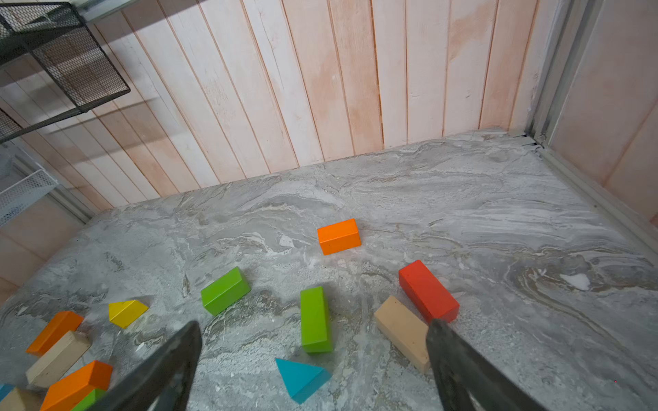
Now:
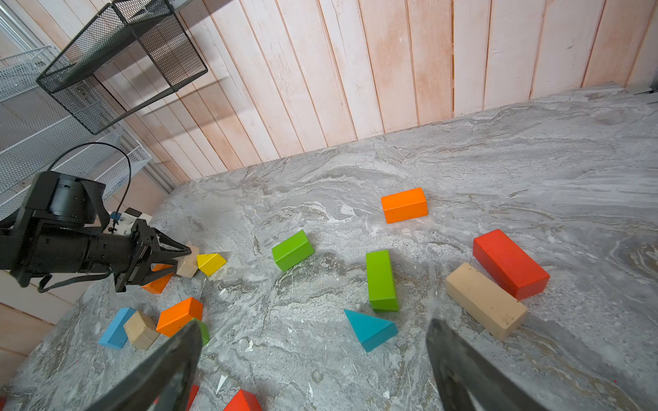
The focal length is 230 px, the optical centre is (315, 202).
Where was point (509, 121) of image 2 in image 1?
[428, 155]
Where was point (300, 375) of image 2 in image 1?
out of view
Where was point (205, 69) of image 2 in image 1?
[127, 88]
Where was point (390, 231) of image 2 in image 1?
[327, 262]
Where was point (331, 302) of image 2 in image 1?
[265, 348]
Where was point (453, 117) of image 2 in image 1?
[383, 149]
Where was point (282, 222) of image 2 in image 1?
[217, 257]
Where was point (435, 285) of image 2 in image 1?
[367, 319]
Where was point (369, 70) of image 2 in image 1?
[306, 102]
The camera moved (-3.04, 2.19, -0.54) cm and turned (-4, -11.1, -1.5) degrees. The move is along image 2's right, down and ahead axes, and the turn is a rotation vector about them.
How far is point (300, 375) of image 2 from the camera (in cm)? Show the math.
In image 1: out of view, so can't triangulate
Depth by eye ≈ 26.6 cm
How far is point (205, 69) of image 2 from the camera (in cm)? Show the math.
In image 1: (127, 88)
Lens distortion: small, but non-square pixels can throw off triangulation
Depth by eye ≈ 51.1 cm
